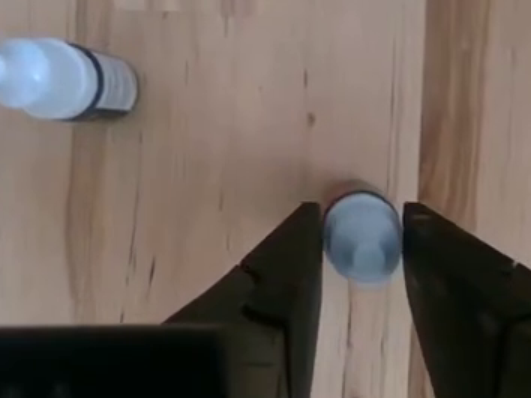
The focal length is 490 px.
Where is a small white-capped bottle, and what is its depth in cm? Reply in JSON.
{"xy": [50, 78], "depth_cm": 10.0}
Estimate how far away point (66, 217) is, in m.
0.138
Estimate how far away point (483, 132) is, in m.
0.134
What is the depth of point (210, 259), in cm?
13.7
